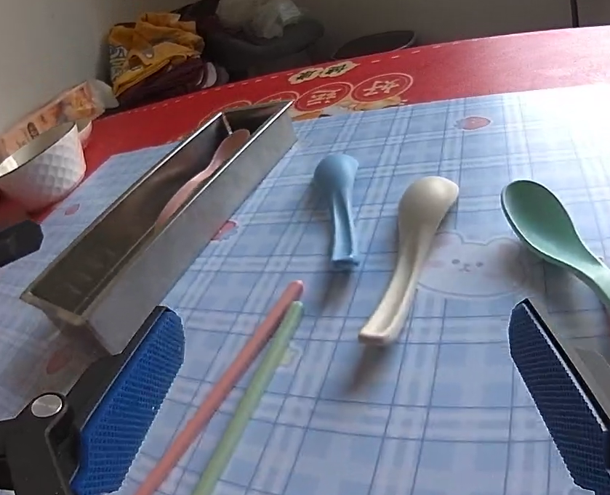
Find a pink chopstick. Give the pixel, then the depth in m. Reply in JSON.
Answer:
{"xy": [219, 395], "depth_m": 0.212}

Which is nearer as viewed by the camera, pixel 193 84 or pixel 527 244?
pixel 527 244

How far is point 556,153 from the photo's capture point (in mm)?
278

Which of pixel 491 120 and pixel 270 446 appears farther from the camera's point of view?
pixel 491 120

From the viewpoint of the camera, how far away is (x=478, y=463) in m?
0.15

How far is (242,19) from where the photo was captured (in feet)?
3.61

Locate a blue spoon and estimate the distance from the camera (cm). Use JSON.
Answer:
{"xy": [341, 213], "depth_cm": 29.7}

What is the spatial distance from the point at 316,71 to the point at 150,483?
0.56 m

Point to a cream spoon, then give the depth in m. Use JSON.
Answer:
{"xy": [408, 257], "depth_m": 0.242}

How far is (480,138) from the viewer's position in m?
0.33

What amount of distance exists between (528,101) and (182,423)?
366 mm

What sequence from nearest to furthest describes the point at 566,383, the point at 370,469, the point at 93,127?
the point at 566,383, the point at 370,469, the point at 93,127

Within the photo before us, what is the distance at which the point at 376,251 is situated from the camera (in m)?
0.27

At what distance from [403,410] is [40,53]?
3.600 feet

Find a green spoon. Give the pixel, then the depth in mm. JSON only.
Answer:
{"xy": [583, 271], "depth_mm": 175}

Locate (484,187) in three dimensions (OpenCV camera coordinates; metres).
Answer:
(0.118, -0.038, 0.277)

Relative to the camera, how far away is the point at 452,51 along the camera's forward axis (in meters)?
0.50

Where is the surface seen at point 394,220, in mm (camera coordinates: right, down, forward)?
(57, -17, 285)

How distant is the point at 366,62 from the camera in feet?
1.86

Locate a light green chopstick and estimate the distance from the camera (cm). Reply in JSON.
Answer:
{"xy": [234, 431], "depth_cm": 19.5}

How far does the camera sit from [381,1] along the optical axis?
1.15m

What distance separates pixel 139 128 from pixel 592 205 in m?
0.65
